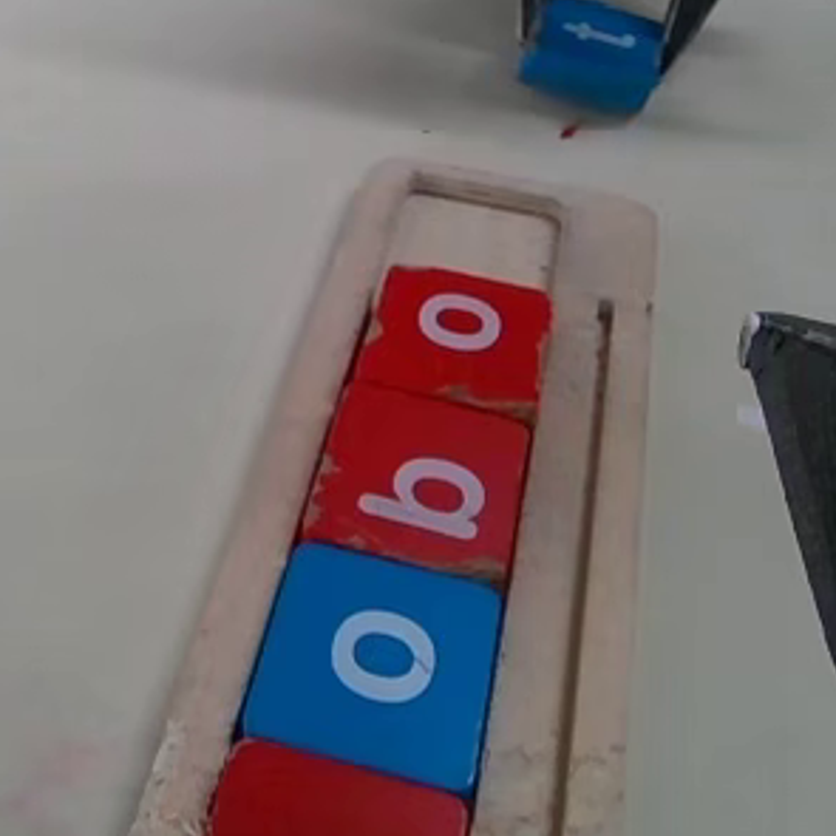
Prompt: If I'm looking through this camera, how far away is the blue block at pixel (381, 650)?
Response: About 15.5 centimeters.

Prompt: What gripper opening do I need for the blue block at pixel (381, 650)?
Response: I'd say 3.1 centimeters.

